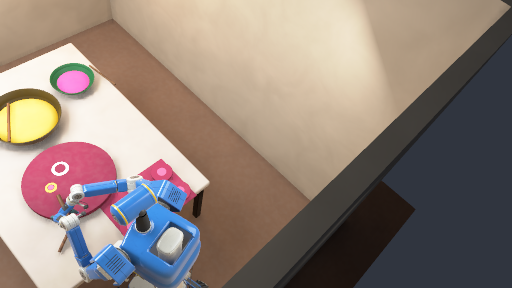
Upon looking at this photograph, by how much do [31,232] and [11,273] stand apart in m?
0.77

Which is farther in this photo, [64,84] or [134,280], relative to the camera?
[64,84]

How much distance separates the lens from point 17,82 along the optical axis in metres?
3.13

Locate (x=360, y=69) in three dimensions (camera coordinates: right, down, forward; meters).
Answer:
(0.662, -0.472, 2.525)

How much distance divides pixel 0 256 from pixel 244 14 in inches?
103.49

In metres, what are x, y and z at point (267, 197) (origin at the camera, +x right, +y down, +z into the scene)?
(0.108, 0.501, 3.734)

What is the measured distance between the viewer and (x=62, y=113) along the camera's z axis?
3.04m

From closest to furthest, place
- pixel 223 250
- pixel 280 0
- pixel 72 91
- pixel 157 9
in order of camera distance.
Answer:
pixel 280 0 < pixel 72 91 < pixel 223 250 < pixel 157 9

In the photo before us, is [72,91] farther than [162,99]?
No

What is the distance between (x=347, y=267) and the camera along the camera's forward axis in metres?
3.49

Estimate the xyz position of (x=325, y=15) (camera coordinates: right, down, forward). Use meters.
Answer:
(0.434, -0.802, 2.490)

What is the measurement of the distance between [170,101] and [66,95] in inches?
46.76

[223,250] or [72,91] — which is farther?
[223,250]

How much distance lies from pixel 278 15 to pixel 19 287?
274.7 cm

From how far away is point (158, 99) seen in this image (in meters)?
4.15

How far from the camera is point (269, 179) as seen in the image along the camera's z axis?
12.618 feet

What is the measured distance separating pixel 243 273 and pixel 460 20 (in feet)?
5.58

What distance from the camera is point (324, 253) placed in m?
3.52

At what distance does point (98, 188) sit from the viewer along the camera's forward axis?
7.583ft

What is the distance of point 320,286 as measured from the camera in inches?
132.07

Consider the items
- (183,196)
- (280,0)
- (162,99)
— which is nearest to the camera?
(183,196)

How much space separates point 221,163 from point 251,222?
65.7cm

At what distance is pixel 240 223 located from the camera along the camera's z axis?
11.628ft
